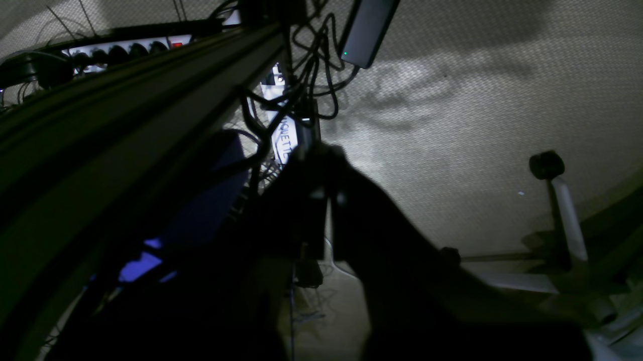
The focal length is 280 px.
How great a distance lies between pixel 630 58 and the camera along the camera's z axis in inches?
17.85

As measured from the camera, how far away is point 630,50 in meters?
0.447

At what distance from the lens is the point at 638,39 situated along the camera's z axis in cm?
43.7

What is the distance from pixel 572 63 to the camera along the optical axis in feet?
1.516
